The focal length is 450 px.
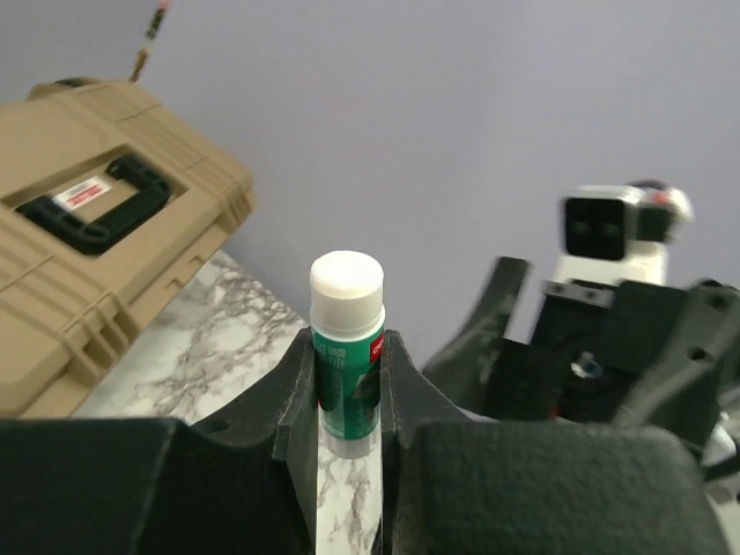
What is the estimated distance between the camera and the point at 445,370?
0.759 ft

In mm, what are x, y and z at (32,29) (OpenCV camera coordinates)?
(-481, -358, 634)

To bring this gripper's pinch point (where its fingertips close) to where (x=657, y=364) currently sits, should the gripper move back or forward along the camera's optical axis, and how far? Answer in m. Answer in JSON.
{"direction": "forward", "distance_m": 0.050}

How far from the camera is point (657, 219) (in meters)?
0.260

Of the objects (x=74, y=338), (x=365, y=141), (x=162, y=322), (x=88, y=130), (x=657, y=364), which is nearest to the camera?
(x=657, y=364)

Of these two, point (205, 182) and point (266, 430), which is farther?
point (205, 182)

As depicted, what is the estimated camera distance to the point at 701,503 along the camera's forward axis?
32 mm

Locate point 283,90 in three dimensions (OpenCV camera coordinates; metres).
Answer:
(-0.139, -0.297, 0.696)

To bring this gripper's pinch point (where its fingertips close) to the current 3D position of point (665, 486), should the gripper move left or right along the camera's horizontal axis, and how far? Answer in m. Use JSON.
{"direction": "right", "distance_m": 0.028}

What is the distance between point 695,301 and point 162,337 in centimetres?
60.1

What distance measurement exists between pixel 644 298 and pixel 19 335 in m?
0.379

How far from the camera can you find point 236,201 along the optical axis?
0.559 meters

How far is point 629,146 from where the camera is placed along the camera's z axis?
1.961ft

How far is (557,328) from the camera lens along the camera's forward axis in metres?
0.280

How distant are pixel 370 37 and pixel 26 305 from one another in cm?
53.6

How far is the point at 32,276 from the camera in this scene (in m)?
0.319

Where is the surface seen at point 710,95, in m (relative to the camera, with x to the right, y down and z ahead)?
(0.412, -0.230, 0.548)

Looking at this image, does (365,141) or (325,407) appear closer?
(325,407)

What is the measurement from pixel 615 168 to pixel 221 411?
669 millimetres

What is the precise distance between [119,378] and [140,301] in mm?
202

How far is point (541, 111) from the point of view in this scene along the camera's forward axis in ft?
1.998

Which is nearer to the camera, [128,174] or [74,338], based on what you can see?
[74,338]

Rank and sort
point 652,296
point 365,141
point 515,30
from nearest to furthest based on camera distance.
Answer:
point 652,296 < point 515,30 < point 365,141

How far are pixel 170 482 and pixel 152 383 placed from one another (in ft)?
1.980

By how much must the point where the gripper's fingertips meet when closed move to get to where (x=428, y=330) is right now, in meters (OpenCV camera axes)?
(0.105, 0.066, 0.668)

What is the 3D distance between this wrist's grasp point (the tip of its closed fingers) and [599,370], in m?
0.172

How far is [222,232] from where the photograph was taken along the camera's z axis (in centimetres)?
53.9
